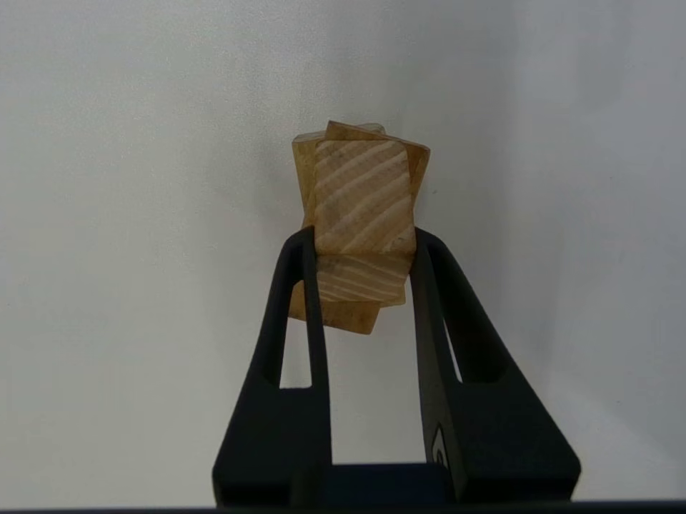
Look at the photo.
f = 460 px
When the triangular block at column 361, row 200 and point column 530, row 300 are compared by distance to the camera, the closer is the triangular block at column 361, row 200.
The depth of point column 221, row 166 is 16.7 cm.
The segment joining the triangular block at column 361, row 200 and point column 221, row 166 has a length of 7.0 cm.
